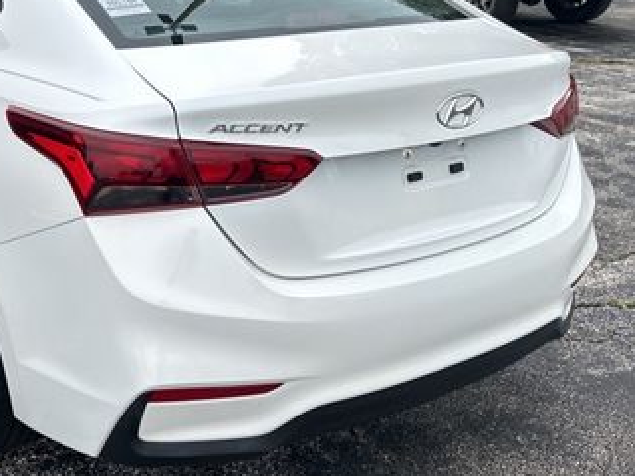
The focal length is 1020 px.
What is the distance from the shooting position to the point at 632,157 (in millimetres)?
6596

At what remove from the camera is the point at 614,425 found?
11.4 feet

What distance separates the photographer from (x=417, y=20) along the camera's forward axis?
10.3 feet

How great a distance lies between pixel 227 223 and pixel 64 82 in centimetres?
56

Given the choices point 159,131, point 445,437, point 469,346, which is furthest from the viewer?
point 445,437

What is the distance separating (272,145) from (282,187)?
4.0 inches

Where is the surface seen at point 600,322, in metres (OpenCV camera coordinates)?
(1.10, 0.33, 4.22)

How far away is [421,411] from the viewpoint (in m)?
3.46

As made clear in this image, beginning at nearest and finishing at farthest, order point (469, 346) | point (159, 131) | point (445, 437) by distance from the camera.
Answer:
point (159, 131)
point (469, 346)
point (445, 437)

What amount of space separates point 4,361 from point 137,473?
62cm

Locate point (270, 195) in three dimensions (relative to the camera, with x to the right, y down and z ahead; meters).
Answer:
(-0.11, -0.10, 2.36)

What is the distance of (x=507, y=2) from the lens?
34.9 ft

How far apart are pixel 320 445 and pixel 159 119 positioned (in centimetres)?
136

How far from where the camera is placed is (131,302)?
2.27 meters

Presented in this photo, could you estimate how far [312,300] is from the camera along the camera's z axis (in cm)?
243

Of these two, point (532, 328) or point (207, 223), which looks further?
point (532, 328)

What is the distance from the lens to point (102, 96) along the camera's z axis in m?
2.35

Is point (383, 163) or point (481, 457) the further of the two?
point (481, 457)

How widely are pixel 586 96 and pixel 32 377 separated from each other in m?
6.61

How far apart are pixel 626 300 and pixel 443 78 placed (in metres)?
2.13

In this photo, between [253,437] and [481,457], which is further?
[481,457]

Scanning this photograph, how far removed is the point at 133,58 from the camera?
8.09 feet

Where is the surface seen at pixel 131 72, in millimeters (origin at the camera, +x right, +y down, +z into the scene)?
(-442, -395, 2400)
